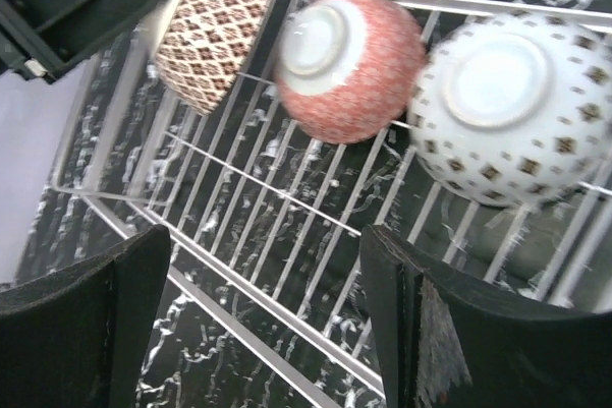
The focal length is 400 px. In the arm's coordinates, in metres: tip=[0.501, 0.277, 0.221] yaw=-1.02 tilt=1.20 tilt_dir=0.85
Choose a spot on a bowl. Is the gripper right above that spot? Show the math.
Bowl: at (350, 49)
Where the gripper would land: (428, 252)
Gap right in the picture ≈ -0.005 m
Gap up in the picture ≈ 0.123 m
Picture right, in the arm's axes = (cos(yaw), sin(yaw)) = (cos(-1.02), sin(-1.02)) = (0.523, -0.852)
Picture up, in the arm's axes = (-sin(yaw), cos(yaw)) = (0.852, 0.523)
Move = gap right × picture right + gap up × picture up = -0.005 × (0.523, -0.852) + 0.123 × (0.852, 0.523) = (0.102, 0.069) m
Goal = tip + move = (0.501, 0.277) + (0.102, 0.069) = (0.603, 0.346) m
Distance to move = √(0.102² + 0.069²) = 0.123 m
Lined up (within 0.02 m)? 0.123 ≥ 0.02, so no
